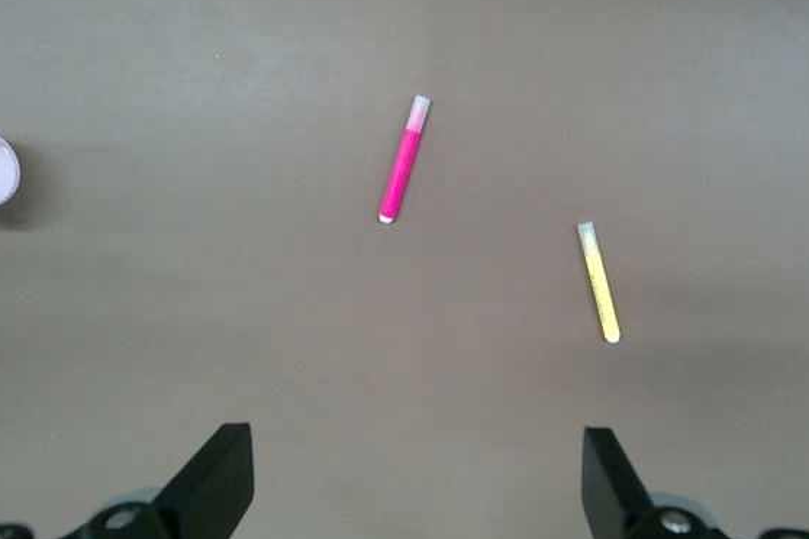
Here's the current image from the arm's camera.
What's the sideways correction so the jaws line up with the magenta pen near (390, 205)?
Answer:
left by 5.7 cm
Can you tell how far the magenta pen near (390, 205) is from the camera?
Answer:
57.9 cm
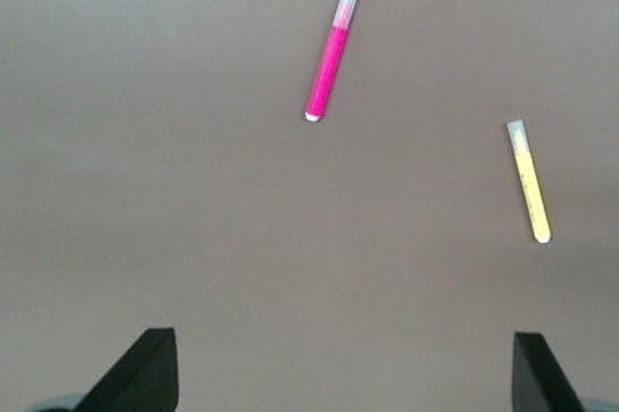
What's the sideways correction so the jaws line up with the magenta pen near (347, 2)?
Answer:
left by 2.6 cm
Can you tell how far the magenta pen near (347, 2) is from the camera?
Answer:
56.8 cm
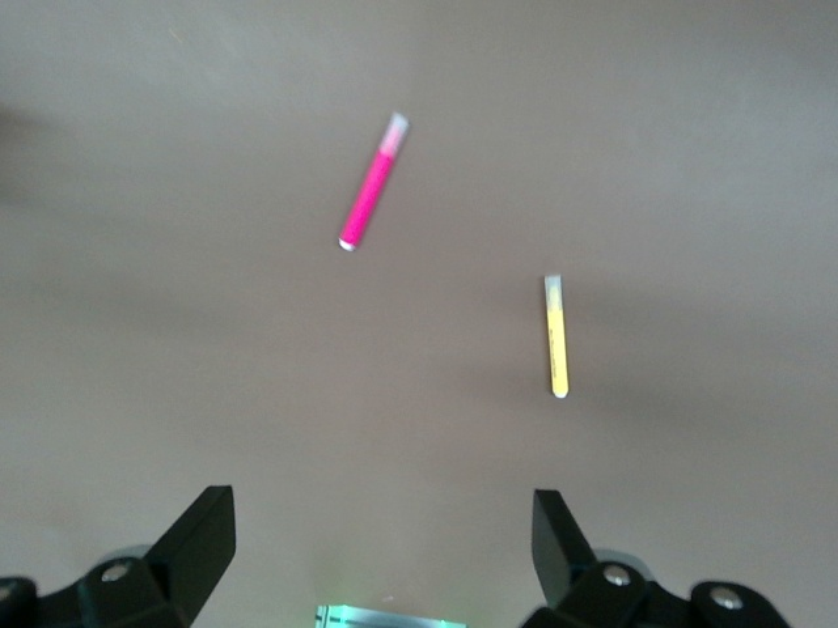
What's the sideways correction so the jaws line up with the yellow pen near (551, 281)?
Answer:
right by 14.5 cm
Can you tell how far the magenta pen near (397, 130) is from the camera?
Answer:
46.9 cm
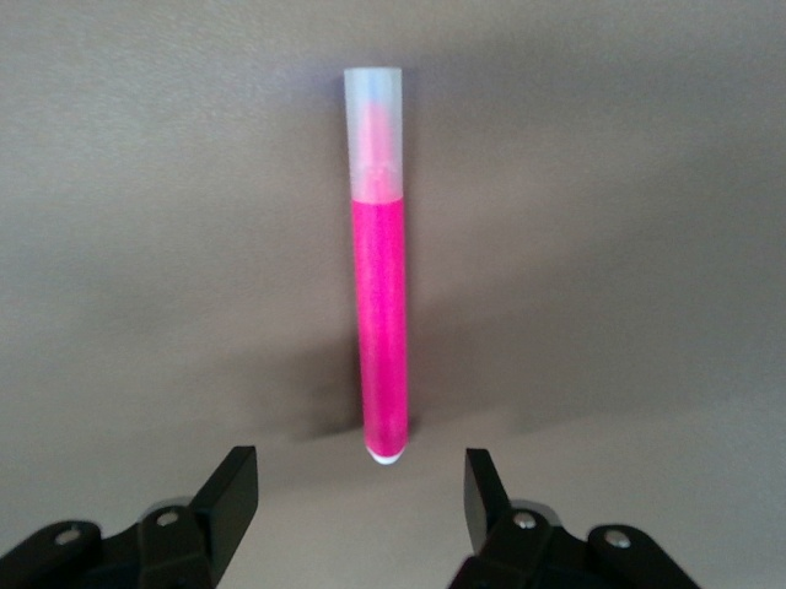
What's the sideways correction so the jaws line up with the magenta pen near (372, 88)?
Answer:
right by 0.4 cm
Can you tell how far the magenta pen near (372, 88) is from the camera?
Answer:
12.8 cm
